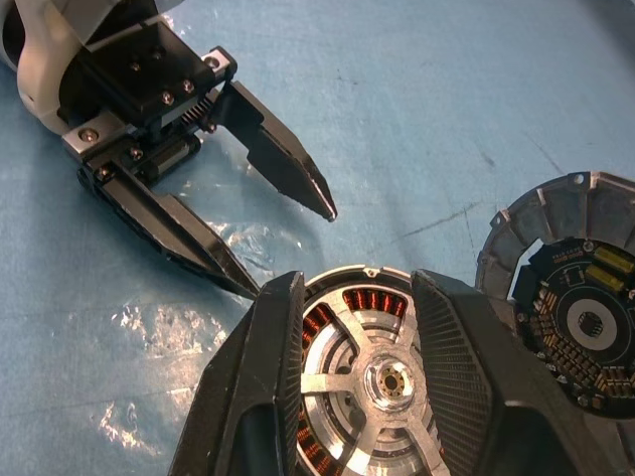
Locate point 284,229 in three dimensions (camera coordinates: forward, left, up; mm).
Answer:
(195, 16, 4)

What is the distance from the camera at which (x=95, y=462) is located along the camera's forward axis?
0.130m

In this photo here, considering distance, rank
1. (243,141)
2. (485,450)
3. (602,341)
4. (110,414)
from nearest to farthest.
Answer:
(485,450), (602,341), (110,414), (243,141)

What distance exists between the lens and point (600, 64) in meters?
0.388

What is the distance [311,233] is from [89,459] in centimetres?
12.6

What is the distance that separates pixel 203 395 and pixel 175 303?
0.352 feet

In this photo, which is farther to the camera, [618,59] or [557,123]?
[618,59]

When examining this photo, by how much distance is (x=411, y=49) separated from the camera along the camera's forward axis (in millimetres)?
301

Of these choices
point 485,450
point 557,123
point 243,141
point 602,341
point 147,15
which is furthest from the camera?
point 557,123

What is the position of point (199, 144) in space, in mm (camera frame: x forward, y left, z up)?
(190, 57, 45)

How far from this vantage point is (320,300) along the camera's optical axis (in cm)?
14.8

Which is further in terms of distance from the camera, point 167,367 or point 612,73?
point 612,73

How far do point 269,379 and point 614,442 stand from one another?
10.7 cm

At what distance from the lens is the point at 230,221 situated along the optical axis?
187mm

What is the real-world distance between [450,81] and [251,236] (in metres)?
0.209

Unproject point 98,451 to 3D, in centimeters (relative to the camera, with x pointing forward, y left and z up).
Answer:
(13.2, 7.4, -7.2)

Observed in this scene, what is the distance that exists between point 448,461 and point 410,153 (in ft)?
0.653

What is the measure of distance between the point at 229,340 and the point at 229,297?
10.0 cm

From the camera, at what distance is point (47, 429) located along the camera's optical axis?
0.131 meters

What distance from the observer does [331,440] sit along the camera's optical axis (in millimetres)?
129

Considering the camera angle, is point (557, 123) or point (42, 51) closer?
point (42, 51)

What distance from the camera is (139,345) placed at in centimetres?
15.0

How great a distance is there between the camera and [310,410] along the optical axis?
13.1cm
